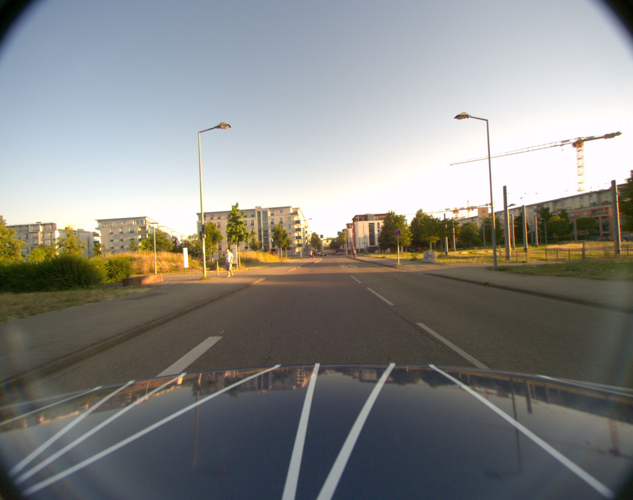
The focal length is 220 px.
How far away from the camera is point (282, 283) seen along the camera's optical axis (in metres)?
11.8

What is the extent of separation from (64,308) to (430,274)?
1615 cm

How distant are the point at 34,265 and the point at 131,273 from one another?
4.18 metres

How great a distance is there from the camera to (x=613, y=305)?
5.58m

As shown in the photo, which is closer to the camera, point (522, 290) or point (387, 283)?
point (522, 290)

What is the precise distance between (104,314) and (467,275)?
1523 centimetres

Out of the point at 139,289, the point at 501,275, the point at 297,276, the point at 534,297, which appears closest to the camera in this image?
the point at 534,297

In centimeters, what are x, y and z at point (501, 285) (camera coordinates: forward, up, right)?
(876, -131, 726)

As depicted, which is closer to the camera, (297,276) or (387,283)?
(387,283)

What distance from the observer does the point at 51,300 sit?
7.60m

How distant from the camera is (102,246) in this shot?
7998 cm

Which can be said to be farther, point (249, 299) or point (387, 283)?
point (387, 283)

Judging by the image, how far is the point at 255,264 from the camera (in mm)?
28781

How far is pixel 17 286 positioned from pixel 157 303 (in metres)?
8.84

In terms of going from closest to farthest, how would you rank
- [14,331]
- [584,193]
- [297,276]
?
[14,331]
[297,276]
[584,193]

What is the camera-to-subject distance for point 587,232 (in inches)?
2948

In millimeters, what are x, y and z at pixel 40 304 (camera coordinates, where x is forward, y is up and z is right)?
(7332, -1708, -9130)

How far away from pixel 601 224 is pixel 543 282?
342 ft

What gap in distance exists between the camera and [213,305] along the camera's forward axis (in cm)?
714

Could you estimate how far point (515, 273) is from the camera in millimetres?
11005

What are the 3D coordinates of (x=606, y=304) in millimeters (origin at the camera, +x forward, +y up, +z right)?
(5654, -1329, 7331)

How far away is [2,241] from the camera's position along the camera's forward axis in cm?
2194

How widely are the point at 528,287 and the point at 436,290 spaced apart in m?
3.12
